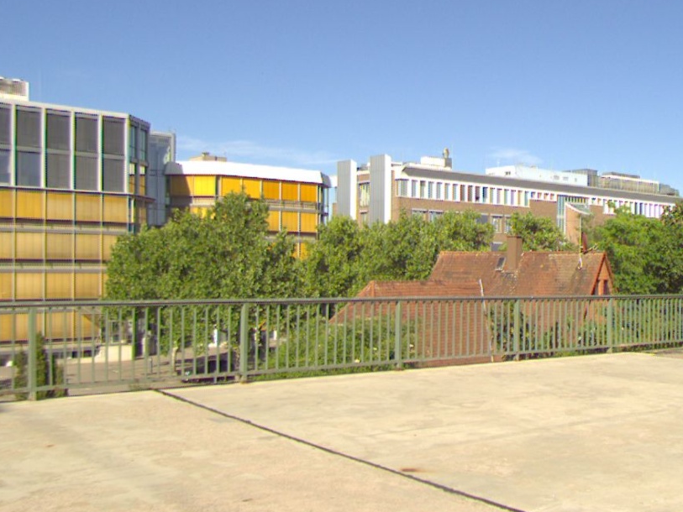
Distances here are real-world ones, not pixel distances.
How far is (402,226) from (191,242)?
61.4ft

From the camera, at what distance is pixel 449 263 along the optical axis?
43519 mm

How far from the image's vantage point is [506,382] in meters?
9.90

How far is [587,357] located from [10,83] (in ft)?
261

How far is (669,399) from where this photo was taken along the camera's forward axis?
28.5ft

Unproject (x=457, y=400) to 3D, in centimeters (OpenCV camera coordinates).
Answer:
(122, 145, 855)

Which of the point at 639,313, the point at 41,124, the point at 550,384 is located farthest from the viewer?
the point at 41,124

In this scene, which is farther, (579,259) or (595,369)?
(579,259)

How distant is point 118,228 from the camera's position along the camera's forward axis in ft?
267

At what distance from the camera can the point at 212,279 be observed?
203 feet

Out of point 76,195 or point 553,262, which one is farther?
point 76,195

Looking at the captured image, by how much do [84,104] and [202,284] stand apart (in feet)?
99.7

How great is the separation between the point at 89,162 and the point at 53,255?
29.7 feet

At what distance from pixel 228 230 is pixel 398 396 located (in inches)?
2080

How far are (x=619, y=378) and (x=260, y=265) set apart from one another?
4809cm

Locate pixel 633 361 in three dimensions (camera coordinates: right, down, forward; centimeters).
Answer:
(439, 152, 1208)

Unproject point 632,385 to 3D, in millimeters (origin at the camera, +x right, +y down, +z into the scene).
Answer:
(3483, 1492, 9638)

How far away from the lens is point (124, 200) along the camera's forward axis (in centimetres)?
8213

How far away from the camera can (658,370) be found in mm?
11084

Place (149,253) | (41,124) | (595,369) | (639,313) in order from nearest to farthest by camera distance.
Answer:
(595,369)
(639,313)
(149,253)
(41,124)

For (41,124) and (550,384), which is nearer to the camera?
(550,384)

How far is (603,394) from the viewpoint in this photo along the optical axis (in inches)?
353

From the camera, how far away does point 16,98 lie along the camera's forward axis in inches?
3031
